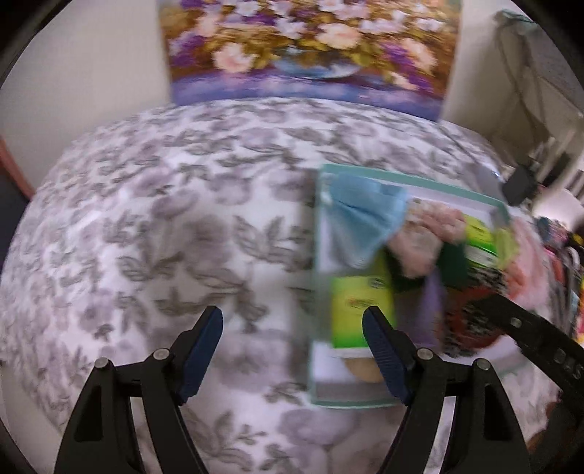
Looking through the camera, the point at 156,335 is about 18 centimeters away.
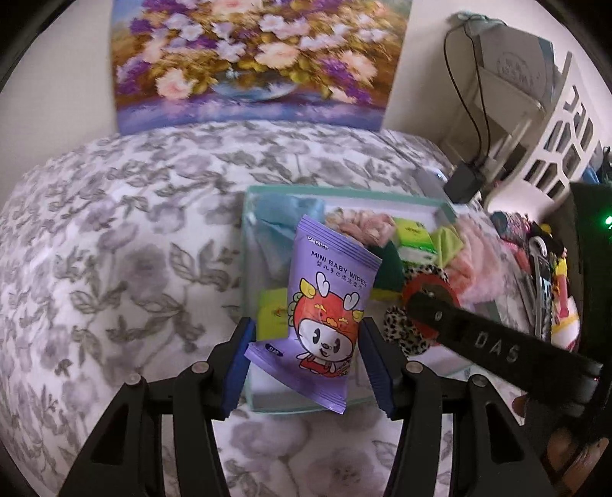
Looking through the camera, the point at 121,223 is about 24 centimeters away.
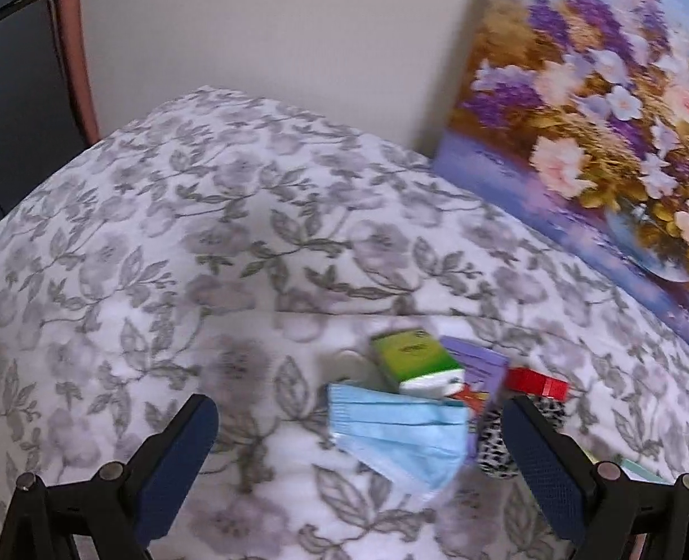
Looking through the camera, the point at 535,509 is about 20 centimeters away.
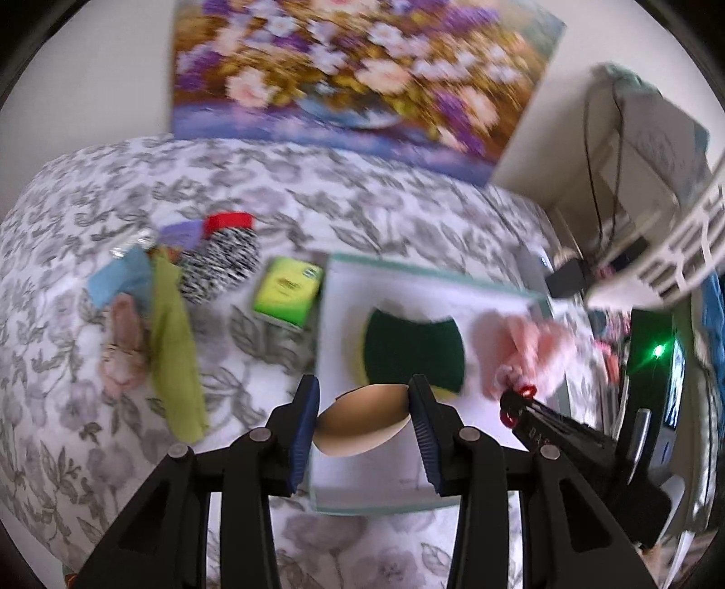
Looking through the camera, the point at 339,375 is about 24 centimeters away.
